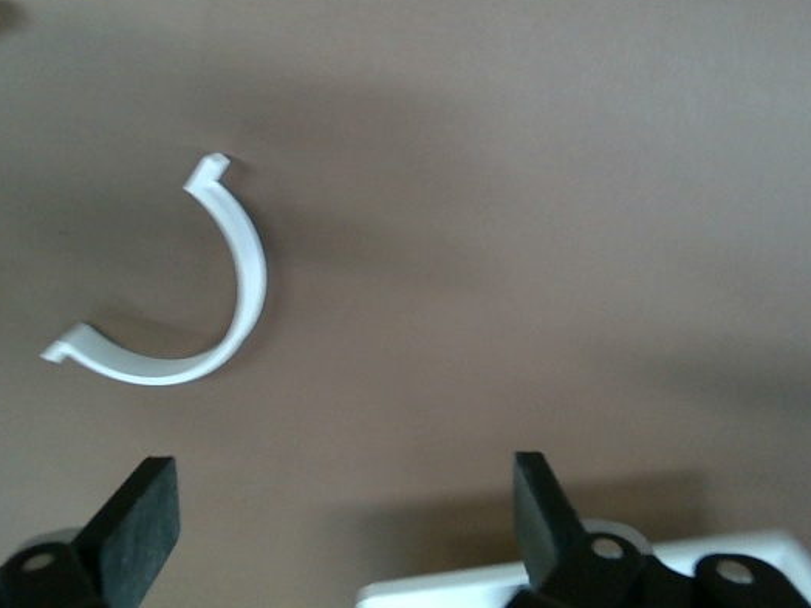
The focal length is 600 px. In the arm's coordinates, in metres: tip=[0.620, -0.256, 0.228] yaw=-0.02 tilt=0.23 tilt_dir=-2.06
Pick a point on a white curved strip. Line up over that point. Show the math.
White curved strip: pixel (82, 344)
Going straight down, the gripper lands at: (407, 234)
Error right in the picture ≈ -0.227 m
Error up in the picture ≈ -0.078 m
Picture right, in the arm's axes = (cos(yaw), sin(yaw)) = (cos(-0.02), sin(-0.02)) = (1.000, -0.020)
Picture up, in the arm's axes = (-sin(yaw), cos(yaw)) = (0.020, 1.000)
Move = error right * picture right + error up * picture up = -0.227 * (1.000, -0.020) + (-0.078) * (0.020, 1.000) = (-0.229, -0.073) m
Target = tip + move = (0.620, -0.256) + (-0.229, -0.073) = (0.391, -0.329) m
Length of the move = sqrt((-0.229)^2 + (-0.073)^2) = 0.240 m
Lined up before moving (within 0.02 m)? 0.240 >= 0.02, so no
